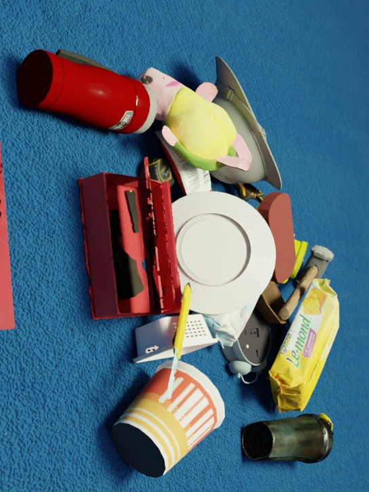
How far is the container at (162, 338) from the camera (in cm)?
96.3
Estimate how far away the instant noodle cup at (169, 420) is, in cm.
88.7
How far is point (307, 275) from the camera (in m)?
1.253
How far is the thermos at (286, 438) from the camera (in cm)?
118.8
